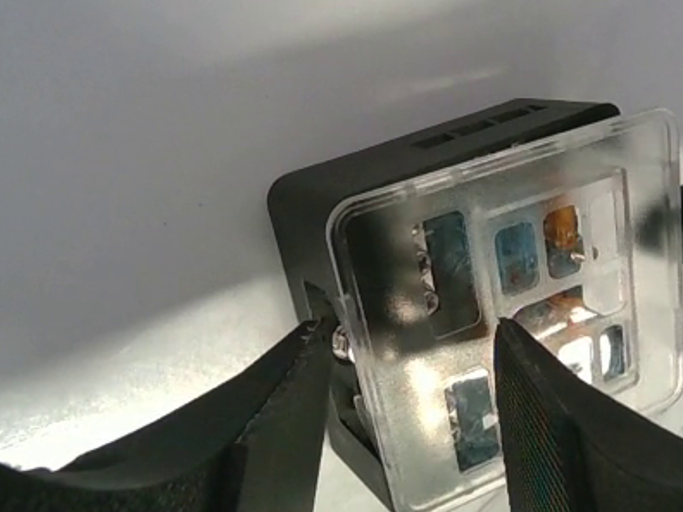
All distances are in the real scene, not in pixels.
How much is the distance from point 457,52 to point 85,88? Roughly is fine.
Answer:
0.09 meters
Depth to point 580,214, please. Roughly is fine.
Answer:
0.16 meters
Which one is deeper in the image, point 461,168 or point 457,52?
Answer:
point 457,52
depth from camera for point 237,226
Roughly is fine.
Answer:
0.16 meters
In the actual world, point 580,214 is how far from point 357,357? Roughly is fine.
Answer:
0.06 meters
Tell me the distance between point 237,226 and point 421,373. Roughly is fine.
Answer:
0.05 meters
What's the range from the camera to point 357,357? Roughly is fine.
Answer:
0.14 meters
